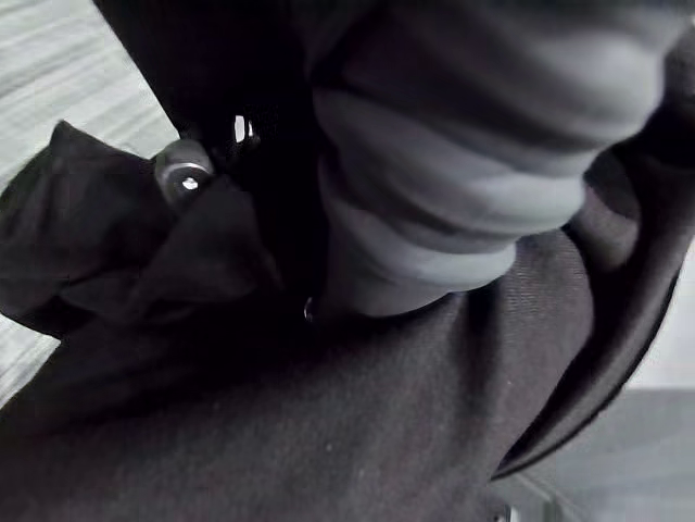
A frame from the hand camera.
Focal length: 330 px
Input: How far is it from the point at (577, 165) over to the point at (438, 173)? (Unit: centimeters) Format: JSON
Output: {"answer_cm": 2.7}
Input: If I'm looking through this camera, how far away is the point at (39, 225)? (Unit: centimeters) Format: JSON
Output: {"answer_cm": 20.0}
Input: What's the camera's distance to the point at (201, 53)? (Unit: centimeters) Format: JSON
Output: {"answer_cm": 8.3}
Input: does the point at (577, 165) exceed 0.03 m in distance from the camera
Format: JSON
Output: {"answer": true}
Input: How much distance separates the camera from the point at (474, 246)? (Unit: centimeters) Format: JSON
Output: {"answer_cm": 7.4}
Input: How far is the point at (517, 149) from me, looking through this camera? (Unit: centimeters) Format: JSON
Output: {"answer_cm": 5.8}
